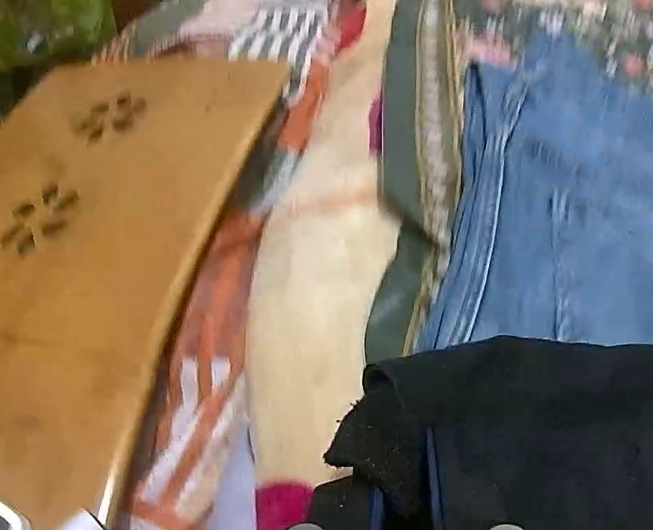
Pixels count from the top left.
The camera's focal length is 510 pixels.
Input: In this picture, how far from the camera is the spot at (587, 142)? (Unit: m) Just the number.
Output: 0.313
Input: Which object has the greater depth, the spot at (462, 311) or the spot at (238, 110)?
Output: spot at (238, 110)
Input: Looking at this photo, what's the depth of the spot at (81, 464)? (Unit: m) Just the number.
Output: 0.247
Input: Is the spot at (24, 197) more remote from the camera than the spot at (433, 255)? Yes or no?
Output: Yes.
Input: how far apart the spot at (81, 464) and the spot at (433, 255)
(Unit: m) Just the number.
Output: 0.239
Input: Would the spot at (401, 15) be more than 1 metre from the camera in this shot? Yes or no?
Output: No.
